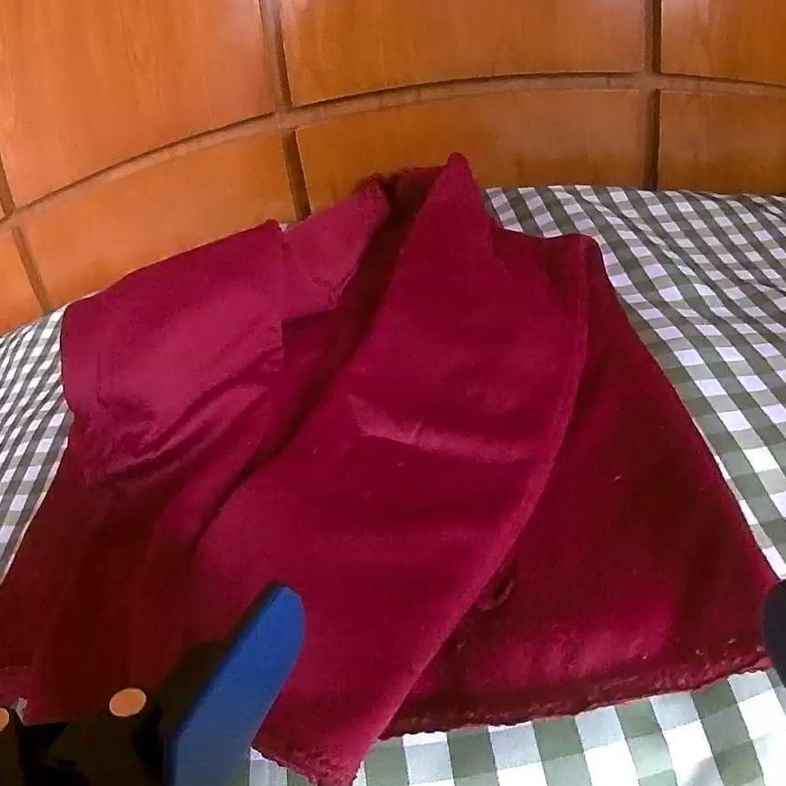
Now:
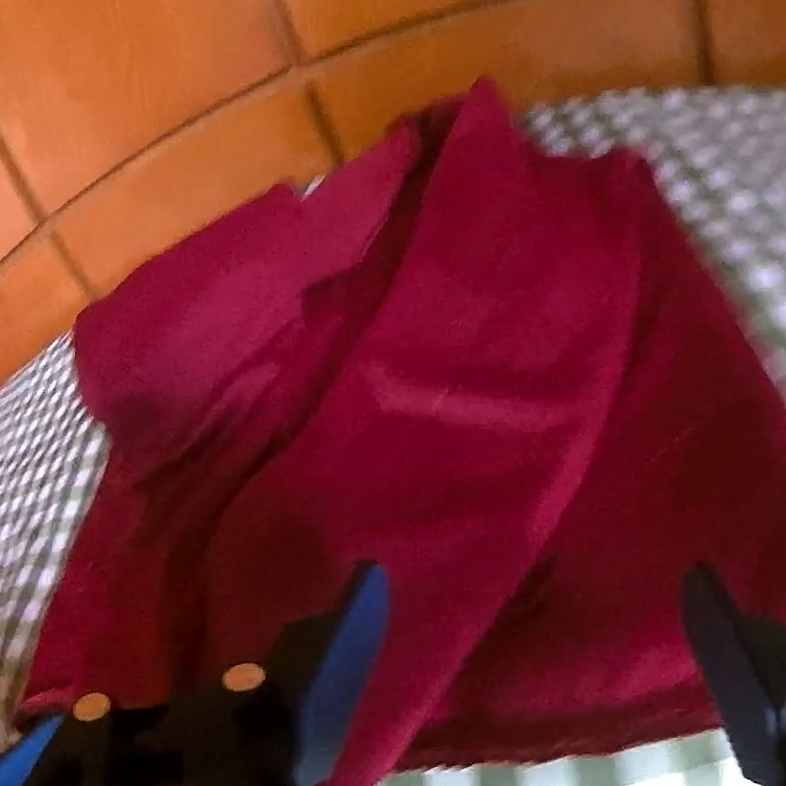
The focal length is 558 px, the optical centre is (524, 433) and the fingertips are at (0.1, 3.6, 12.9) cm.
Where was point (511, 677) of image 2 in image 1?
[483, 656]
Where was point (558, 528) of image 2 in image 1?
[518, 542]
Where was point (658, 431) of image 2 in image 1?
[602, 471]
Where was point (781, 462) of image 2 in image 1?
[706, 500]
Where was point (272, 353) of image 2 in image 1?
[254, 374]
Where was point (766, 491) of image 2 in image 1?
[692, 522]
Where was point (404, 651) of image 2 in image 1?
[391, 632]
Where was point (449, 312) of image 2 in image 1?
[422, 356]
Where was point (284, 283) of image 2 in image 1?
[270, 311]
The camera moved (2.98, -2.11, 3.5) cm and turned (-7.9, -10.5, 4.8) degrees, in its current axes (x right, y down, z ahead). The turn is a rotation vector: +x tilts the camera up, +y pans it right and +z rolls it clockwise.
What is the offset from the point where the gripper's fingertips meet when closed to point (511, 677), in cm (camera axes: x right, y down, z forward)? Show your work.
Same point in image 1: (483, 656)
Lens distortion: significant, but it mostly cancels in the depth
Without the rotation = (483, 656) rotated by (7.9, 10.5, -4.8) degrees = (600, 570)
Parallax in y = 570 - 677 = -107 px
Pixels from centre = 570 - 433 = 137 px
Depth = (focal length * move down - pixels from centre * move ahead) / parallax = (558 * (-2.11) - 137 * 3.5) / (-107) = (-1177.38 - 479.5) / (-107) = -1656.88 / (-107) = 15.5 cm
Right of the camera ~ -0.4 cm
Down from the camera ~ 7.2 cm
Offset = (right, down, depth) - fingertips = (-0.4, 7.2, 15.5) - (0.1, 3.6, 12.9) = (-0.5, 3.6, 2.6) cm
Is that point where the fingertips would close? no
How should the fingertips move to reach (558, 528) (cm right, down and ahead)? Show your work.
Same point in image 1: (518, 542)
Lens distortion: small
Without the rotation = (518, 542) rotated by (7.9, 10.5, -4.8) degrees = (626, 461)
Parallax in x = 626 - 558 = 68 px
Pixels from centre = 626 - 524 = 102 px
Depth = (focal length * move right - pixels from centre * move ahead) / parallax = (558 * 2.98 - 102 * 3.5) / 68 = (1662.84 - 357) / 68 = 1305.84 / 68 = 19.2 cm
Right of the camera = (x - centre x) * depth / focal length = (558 - 524) * 19.2 / 558 = 1.2 cm
Down from the camera = (y - centre y) * depth / focal length = (528 - 433) * 19.2 / 558 = 3.3 cm
Offset = (right, down, depth) - fingertips = (1.2, 3.3, 19.2) - (0.1, 3.6, 12.9) = (1.1, -0.3, 6.3) cm
Is that point where the fingertips would close? no
